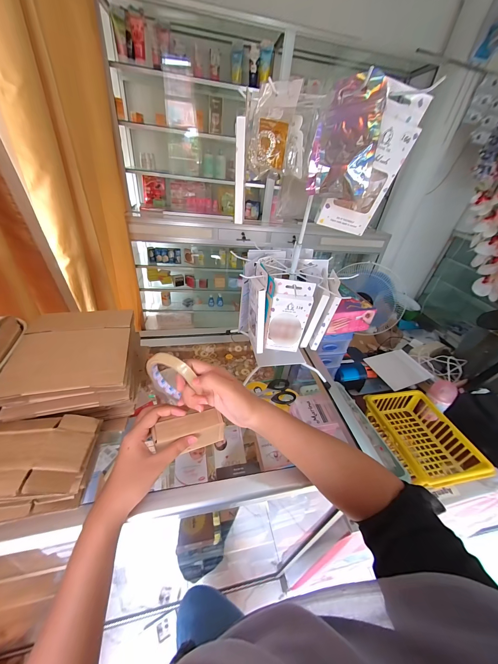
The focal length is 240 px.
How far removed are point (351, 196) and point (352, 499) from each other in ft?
1.213

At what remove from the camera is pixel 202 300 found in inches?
78.04

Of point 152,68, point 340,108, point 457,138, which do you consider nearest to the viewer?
point 340,108

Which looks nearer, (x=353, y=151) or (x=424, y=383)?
(x=353, y=151)

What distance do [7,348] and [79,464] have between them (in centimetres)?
21.8

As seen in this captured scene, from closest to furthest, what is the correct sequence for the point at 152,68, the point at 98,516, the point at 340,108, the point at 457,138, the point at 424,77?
the point at 340,108
the point at 98,516
the point at 152,68
the point at 424,77
the point at 457,138

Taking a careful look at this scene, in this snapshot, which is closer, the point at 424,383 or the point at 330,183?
the point at 330,183

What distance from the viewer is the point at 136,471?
0.304 metres

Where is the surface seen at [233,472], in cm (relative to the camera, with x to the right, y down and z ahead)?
(-3.1, 27.4, 47.6)

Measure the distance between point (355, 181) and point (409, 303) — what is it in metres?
2.598

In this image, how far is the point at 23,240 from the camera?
0.724 meters

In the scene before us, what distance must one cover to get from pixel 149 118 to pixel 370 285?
1.804m

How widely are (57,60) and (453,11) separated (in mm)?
2408

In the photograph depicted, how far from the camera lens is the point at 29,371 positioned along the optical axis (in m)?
0.345

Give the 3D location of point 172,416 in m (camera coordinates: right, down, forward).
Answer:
(-0.112, 0.123, 0.357)

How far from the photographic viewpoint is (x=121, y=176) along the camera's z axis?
1.480 m

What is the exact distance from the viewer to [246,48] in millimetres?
1357

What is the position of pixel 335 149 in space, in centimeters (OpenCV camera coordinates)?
(8.8, -18.6, 24.8)

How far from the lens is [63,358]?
37.4 cm

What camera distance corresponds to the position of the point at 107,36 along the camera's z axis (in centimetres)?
127.9

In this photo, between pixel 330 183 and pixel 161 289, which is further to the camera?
pixel 161 289

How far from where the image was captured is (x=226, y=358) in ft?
6.509

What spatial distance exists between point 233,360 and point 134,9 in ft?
6.547
